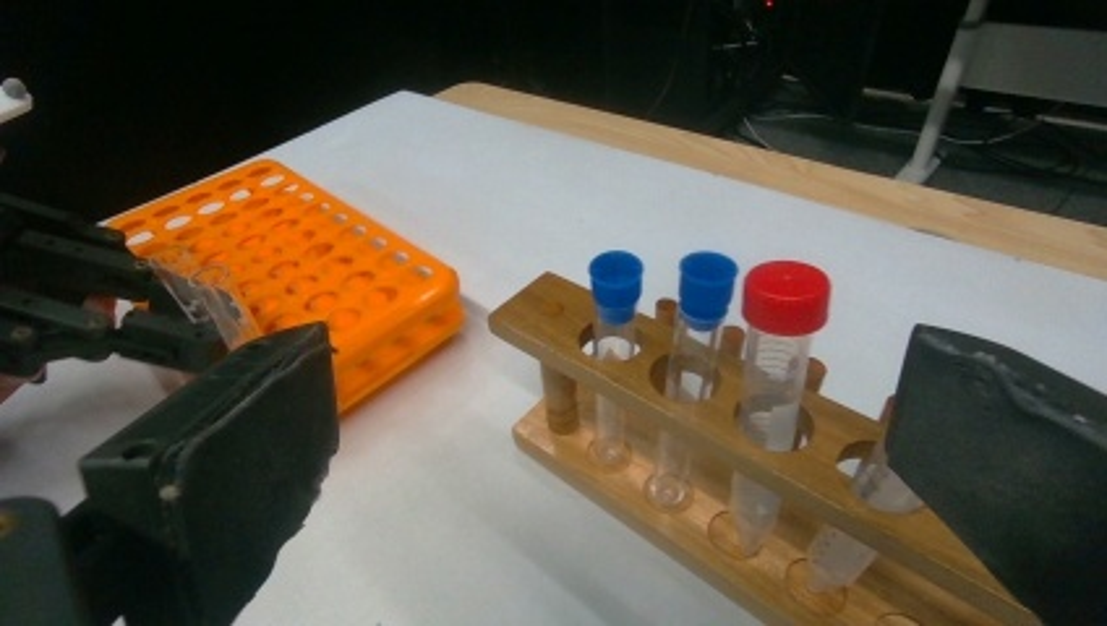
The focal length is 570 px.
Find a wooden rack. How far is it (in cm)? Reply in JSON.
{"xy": [969, 598], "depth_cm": 13.4}
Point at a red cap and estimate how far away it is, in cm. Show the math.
Position in the image: (787, 293)
Edge pixels: (745, 298), (828, 298)
Size in the image = 828 - 745 = 83 px
Actual size ≈ 1.9 cm
Depth = focal length · actual size / size in the image = 570 · 1.9 / 83 = 13.0 cm
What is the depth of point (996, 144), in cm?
165.0
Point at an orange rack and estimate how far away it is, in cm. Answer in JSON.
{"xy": [319, 267], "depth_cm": 31.5}
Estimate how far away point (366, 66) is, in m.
1.32
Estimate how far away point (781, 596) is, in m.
0.20
